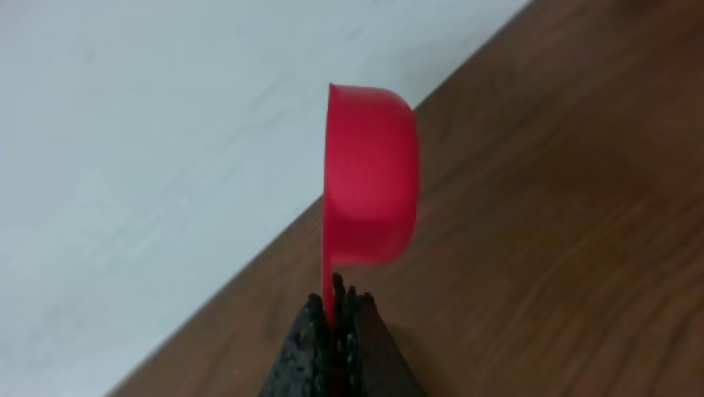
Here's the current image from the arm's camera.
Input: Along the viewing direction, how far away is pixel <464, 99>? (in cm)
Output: 49.1 centimeters.
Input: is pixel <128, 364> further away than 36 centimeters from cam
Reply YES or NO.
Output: YES.
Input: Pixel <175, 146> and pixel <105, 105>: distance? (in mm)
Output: 72 millimeters.
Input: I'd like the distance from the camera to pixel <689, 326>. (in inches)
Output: 12.4 inches.
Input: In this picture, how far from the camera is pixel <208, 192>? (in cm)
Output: 45.7 centimeters.
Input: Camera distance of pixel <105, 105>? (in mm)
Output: 359 millimeters.
